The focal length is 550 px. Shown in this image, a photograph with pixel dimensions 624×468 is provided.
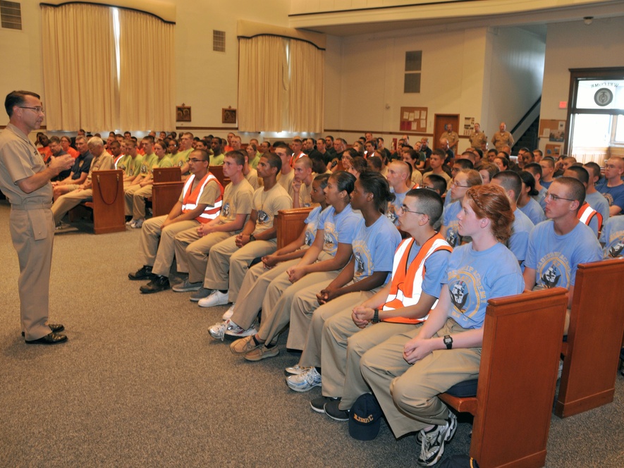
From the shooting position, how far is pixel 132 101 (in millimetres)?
14310

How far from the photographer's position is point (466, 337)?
2.54 metres

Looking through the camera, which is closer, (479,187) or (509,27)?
(479,187)

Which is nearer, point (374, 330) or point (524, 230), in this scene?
point (374, 330)

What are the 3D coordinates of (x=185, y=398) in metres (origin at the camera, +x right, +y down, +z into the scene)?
(-0.73, 0.95, 3.22)

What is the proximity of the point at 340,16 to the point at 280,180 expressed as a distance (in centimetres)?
1084

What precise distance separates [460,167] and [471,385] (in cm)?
369

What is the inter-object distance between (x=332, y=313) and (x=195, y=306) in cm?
190

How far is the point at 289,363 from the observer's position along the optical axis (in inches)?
147

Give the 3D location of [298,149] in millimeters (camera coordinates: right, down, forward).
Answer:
(-224, -1428, 9328)

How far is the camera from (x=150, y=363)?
3.67 m

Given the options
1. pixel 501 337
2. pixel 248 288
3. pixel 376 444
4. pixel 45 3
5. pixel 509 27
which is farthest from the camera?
pixel 509 27

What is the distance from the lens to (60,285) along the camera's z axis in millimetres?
5301

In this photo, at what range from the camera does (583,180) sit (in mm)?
4695

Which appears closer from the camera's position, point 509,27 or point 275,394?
point 275,394

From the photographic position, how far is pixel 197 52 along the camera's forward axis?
15.4 metres

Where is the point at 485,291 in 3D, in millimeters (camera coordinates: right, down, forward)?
(795, 263, 2524)

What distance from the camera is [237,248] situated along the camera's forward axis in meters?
4.80

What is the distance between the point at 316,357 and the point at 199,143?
6912mm

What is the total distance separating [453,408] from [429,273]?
670mm

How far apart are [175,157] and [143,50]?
6184 millimetres

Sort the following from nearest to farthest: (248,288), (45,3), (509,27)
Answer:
1. (248,288)
2. (45,3)
3. (509,27)

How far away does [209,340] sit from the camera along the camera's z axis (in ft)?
13.3
